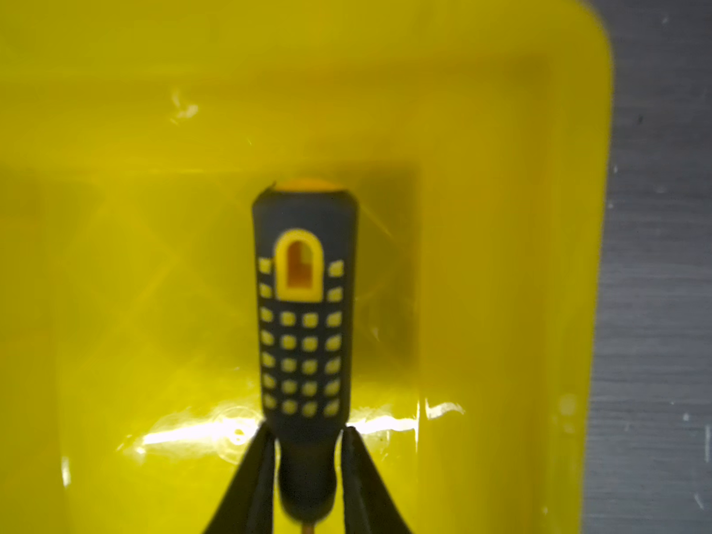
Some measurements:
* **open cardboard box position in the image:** not found
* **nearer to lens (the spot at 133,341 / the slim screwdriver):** slim screwdriver
